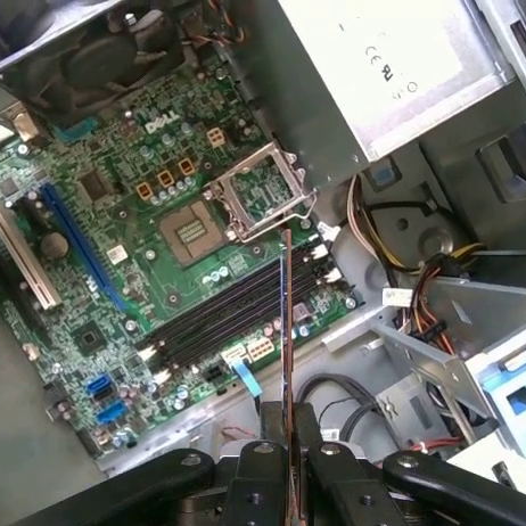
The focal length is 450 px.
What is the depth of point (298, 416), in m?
0.151
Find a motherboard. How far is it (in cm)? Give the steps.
Location: (122, 239)
Endpoints: (11, 328), (297, 170)
Size in pixels = sqrt((297 - 11)^2 + (328 - 170)^2) = 327 px
Actual size: about 24.9 cm
Distance = focal length * actual size / size in pixels = 450 * 24.9 / 327 = 34.3 cm
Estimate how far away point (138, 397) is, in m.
0.353
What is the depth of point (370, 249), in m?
0.363
